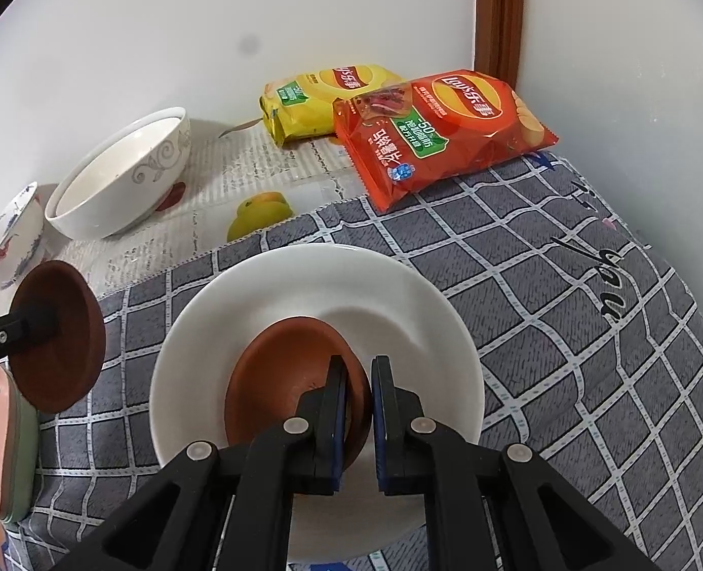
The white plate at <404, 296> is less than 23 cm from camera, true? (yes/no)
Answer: Yes.
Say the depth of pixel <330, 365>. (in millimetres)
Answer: About 108 mm.
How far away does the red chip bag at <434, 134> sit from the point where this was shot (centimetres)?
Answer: About 20.6 cm.
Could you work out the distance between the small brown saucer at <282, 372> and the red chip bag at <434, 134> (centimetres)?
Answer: About 19.1 cm.
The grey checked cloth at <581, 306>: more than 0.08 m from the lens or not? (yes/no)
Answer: Yes.
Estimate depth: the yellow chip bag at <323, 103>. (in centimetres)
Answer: About 27.4 cm.
